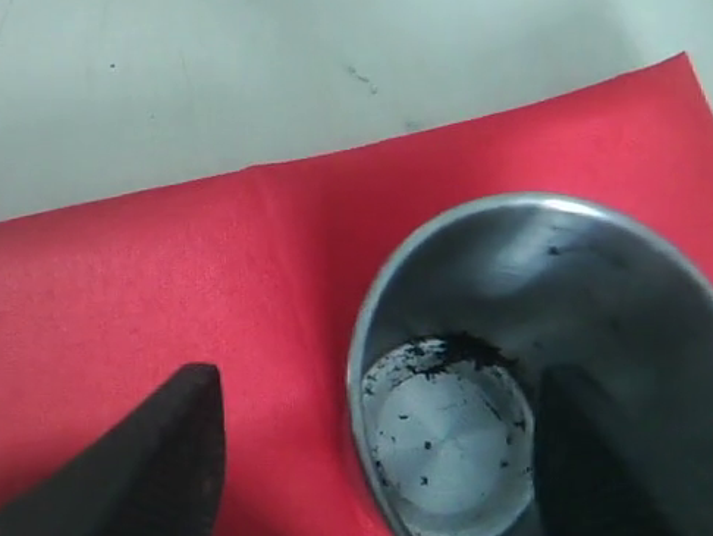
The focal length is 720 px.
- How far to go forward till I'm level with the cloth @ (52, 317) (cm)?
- Approx. 6.3 centimeters.
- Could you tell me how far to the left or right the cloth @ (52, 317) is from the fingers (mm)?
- Maybe 83 millimeters to the left.
